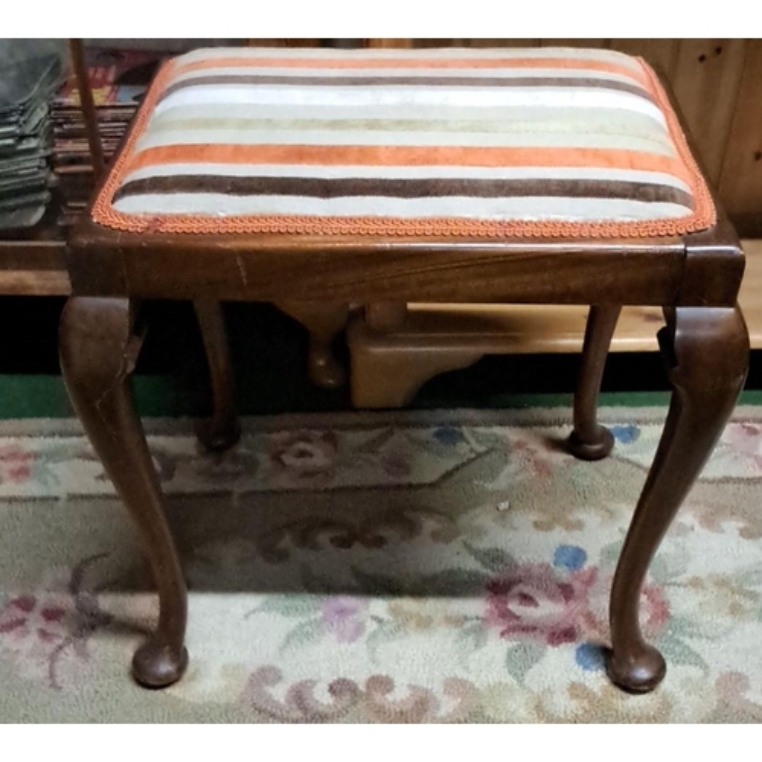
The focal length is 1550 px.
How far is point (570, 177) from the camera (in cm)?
116.2
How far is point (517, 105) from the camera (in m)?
1.262
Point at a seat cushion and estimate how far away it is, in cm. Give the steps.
Location: (404, 145)
Opposite edges: (125, 145), (688, 150)
Span in pixels = √((688 - 125)² + (150 - 145)²) = 563 px
True span ≈ 43.8 cm
Depth = focal length · true span / span in pixels = 1550 · 43.8 / 563 = 120.6 cm
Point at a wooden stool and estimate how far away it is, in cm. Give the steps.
Location: (409, 238)
Opposite edges: (73, 244), (738, 250)
Span in pixels = √((738 - 73)² + (250 - 244)²) = 665 px
True span ≈ 50.2 cm
Depth = focal length · true span / span in pixels = 1550 · 50.2 / 665 = 117.0 cm
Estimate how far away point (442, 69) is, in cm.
134.6
